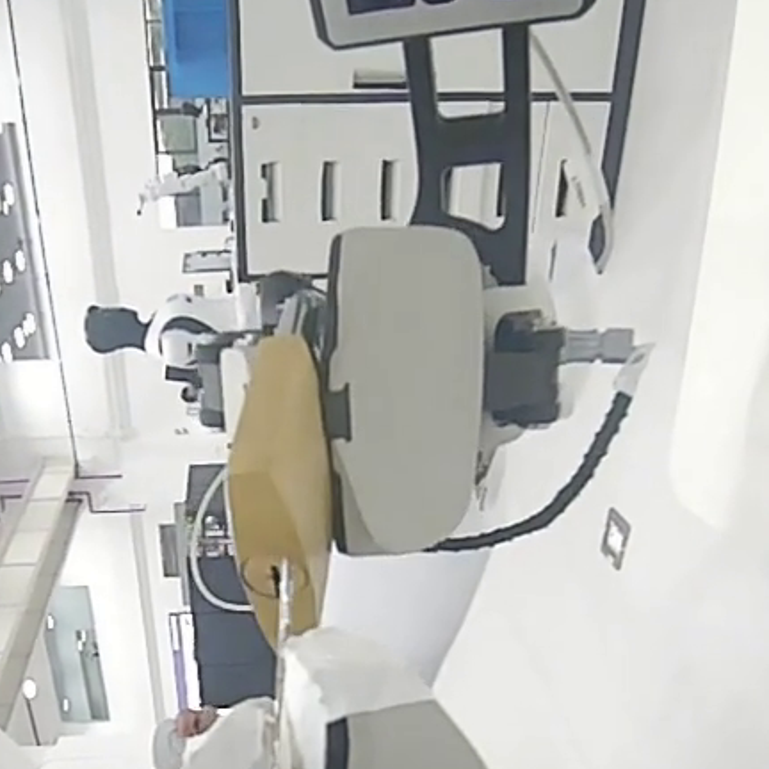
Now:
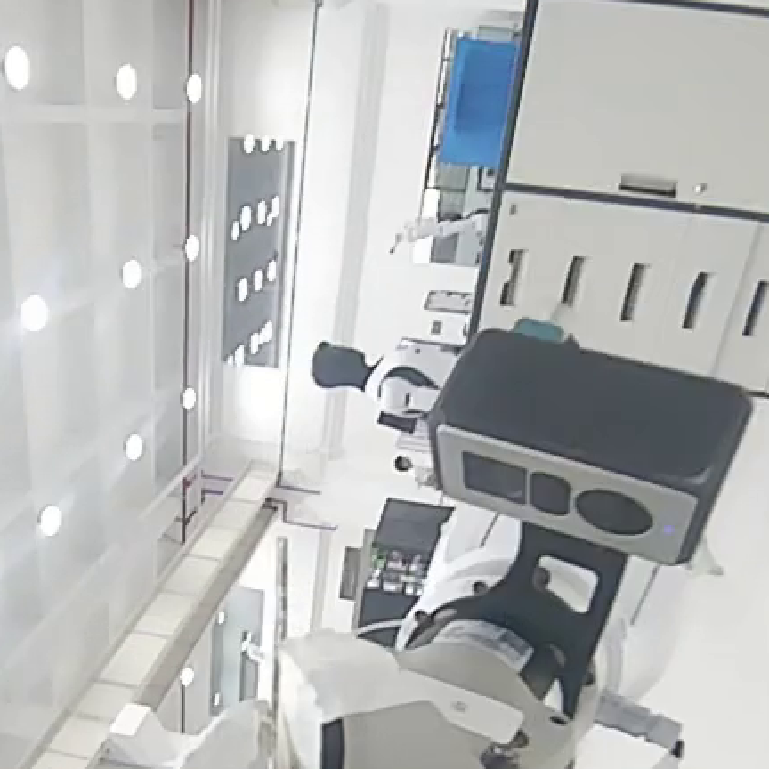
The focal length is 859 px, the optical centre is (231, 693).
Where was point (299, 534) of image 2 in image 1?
[109, 522]
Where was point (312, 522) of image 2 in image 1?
[119, 507]
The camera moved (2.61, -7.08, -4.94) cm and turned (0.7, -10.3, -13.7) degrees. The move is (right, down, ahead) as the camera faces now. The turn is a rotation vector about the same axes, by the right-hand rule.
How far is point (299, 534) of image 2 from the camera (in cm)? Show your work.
In image 1: (109, 522)
Lens distortion: small
Without the rotation = (109, 522) rotated by (-0.7, 10.3, 13.7) degrees = (305, 528)
Parallax in x = 305 - 299 = 6 px, too small to triangulate
Depth ≈ 623.3 cm
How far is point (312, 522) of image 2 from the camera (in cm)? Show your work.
In image 1: (119, 507)
Lens distortion: small
Without the rotation = (119, 507) rotated by (-0.7, 10.3, 13.7) degrees = (318, 516)
Parallax in x = 318 - 312 = 6 px, too small to triangulate
Depth ≈ 622.6 cm
